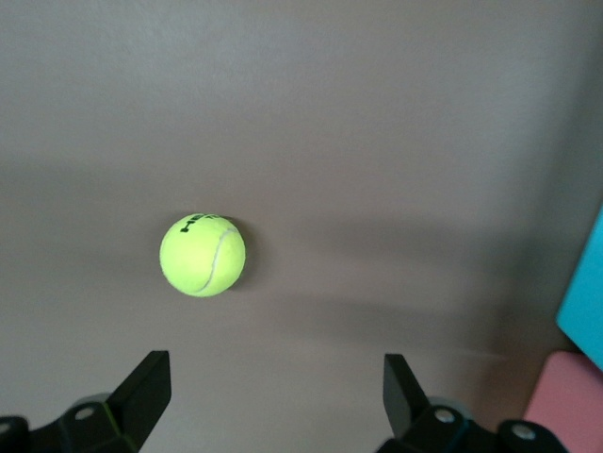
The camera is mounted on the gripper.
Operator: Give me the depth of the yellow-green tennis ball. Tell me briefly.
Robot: 259 mm or so.
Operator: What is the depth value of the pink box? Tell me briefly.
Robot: 320 mm, roughly.
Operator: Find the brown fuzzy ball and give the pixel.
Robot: This image doesn't seem to have a brown fuzzy ball in it.
